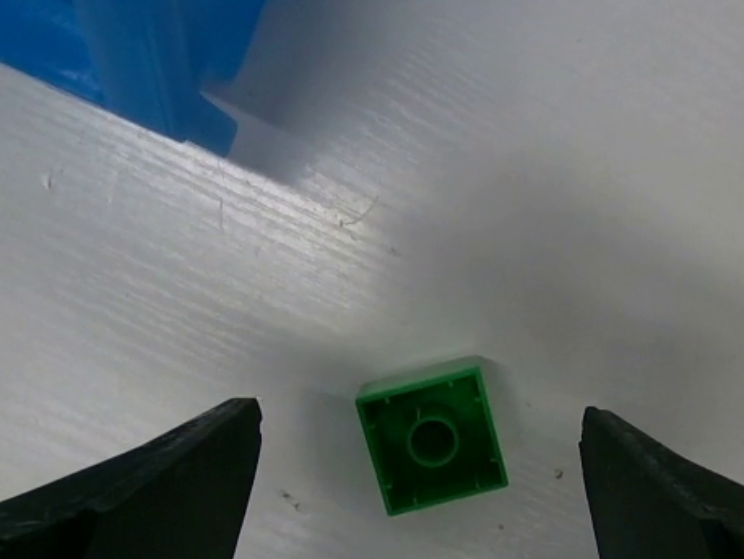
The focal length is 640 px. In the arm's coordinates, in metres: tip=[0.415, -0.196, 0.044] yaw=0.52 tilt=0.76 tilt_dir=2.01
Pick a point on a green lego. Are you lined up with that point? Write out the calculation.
Green lego: at (429, 431)
Going straight down, the gripper lands at: (414, 409)
Error right in the image ≈ 0.004 m
Error up in the image ≈ -0.006 m
Image right, in the arm's axes = (cos(yaw), sin(yaw)) = (cos(0.52), sin(0.52)) = (0.868, 0.497)
Image up, in the arm's axes = (-sin(yaw), cos(yaw)) = (-0.497, 0.868)
Move = error right × image right + error up × image up = 0.004 × (0.868, 0.497) + (-0.006) × (-0.497, 0.868) = (0.006, -0.003) m
New position = tip + move = (0.415, -0.196) + (0.006, -0.003) = (0.421, -0.199) m
Length of the move = √(0.006² + (-0.003)²) = 0.007 m
Lined up (within 0.02 m)? 0.007 < 0.02, so yes
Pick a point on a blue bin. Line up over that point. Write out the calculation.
Blue bin: at (129, 33)
Going straight down, the gripper lands at: (414, 409)
Error right in the image ≈ -0.047 m
Error up in the image ≈ 0.073 m
Image right, in the arm's axes = (cos(yaw), sin(yaw)) = (cos(0.52), sin(0.52)) = (0.868, 0.497)
Image up, in the arm's axes = (-sin(yaw), cos(yaw)) = (-0.497, 0.868)
Move = error right × image right + error up × image up = -0.047 × (0.868, 0.497) + 0.073 × (-0.497, 0.868) = (-0.077, 0.040) m
New position = tip + move = (0.415, -0.196) + (-0.077, 0.040) = (0.338, -0.156) m
Length of the move = √((-0.077)² + 0.040²) = 0.087 m
Lined up to begin with (within 0.02 m)? 0.087 ≥ 0.02, so no
